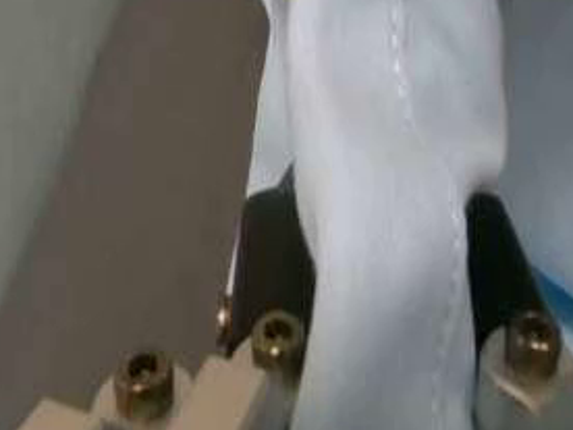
The depth at the surface at (144, 200) is 56.1 cm.
Of the surface at (59, 360) and the surface at (129, 42), the camera is farther from the surface at (129, 42).
The camera sees the surface at (5, 406) at a depth of 52.7 cm.
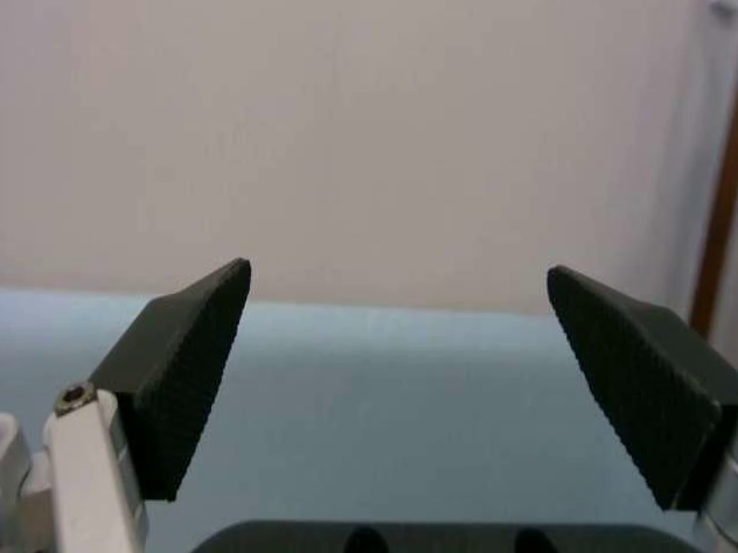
The depth at the pale blue backrest at (382, 393) is 55.6 cm.
Of the surface at (603, 77) and the surface at (426, 349), the camera is farther from the surface at (603, 77).
The camera sees the surface at (181, 222) at a depth of 68.0 cm.
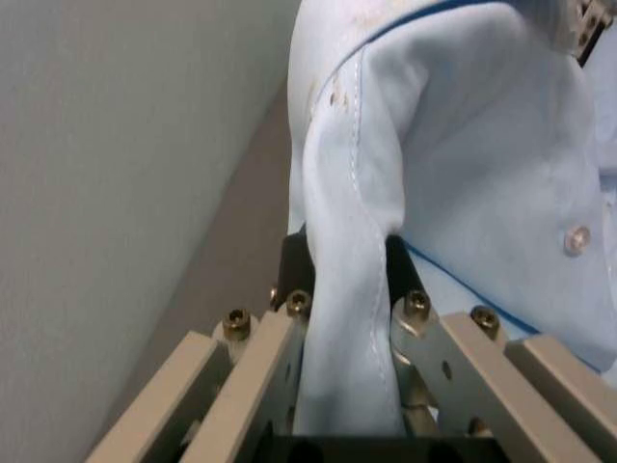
The depth at the shirt at (463, 145) is 16.1 cm.
Of the surface at (54, 68) and the surface at (123, 44), the camera is farther from the surface at (123, 44).
The camera sees the surface at (203, 246) at a depth of 56.2 cm.
